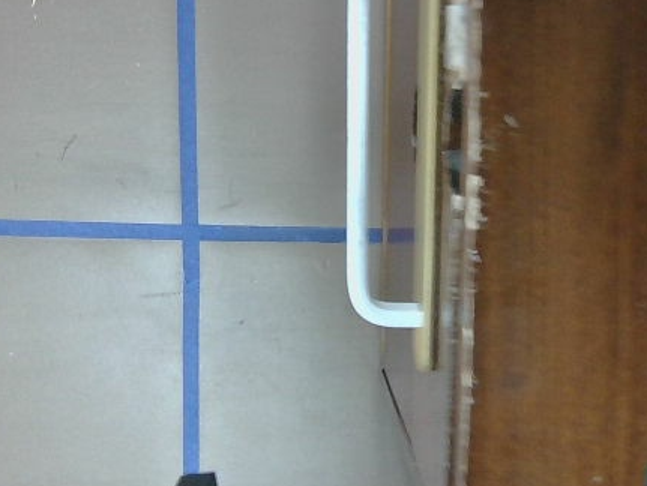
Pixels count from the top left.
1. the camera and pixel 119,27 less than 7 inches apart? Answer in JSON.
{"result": false}
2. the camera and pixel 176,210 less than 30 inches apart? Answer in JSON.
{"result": true}
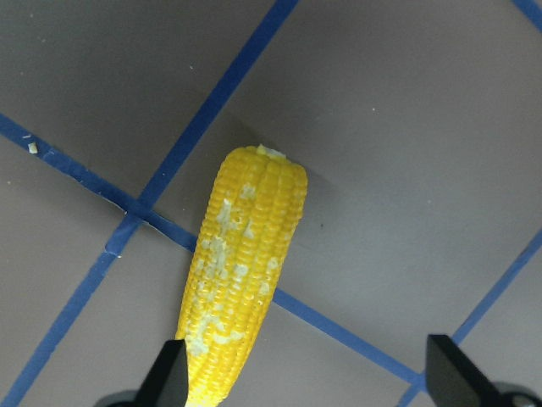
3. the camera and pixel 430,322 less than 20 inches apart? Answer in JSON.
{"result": true}
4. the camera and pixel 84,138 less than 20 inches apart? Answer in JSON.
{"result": true}
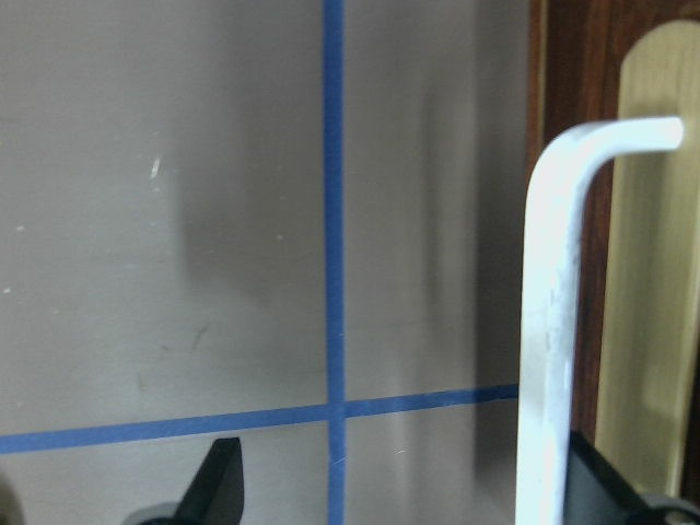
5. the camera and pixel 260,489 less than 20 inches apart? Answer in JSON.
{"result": true}
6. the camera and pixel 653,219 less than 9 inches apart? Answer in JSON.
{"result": true}
